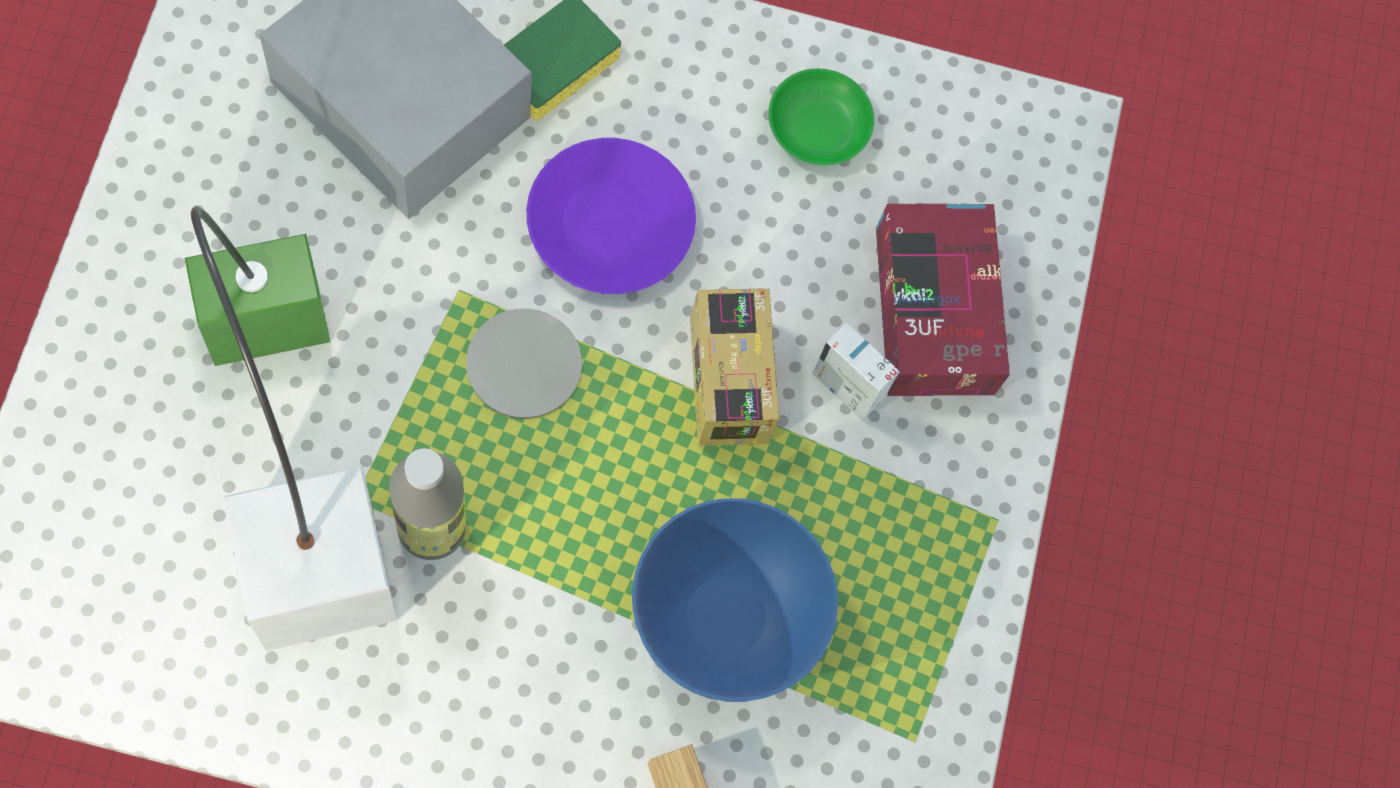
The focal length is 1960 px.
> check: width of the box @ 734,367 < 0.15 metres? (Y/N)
Y
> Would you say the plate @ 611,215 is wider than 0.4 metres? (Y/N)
N
